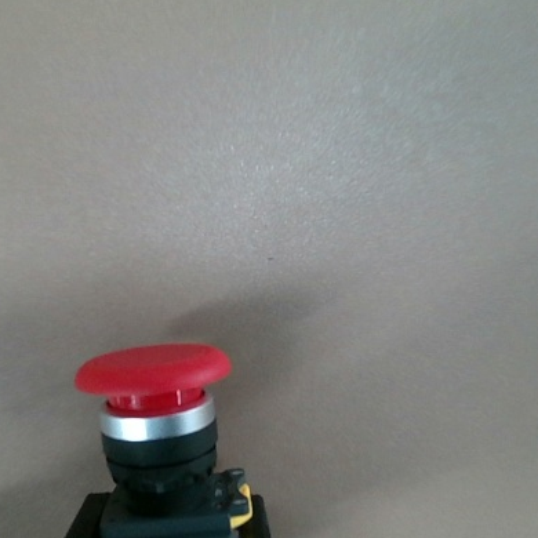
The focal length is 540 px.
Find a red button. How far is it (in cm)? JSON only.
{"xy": [160, 380], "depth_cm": 12.4}
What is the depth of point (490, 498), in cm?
17.4
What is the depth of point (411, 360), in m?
0.167
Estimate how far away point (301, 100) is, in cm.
15.6
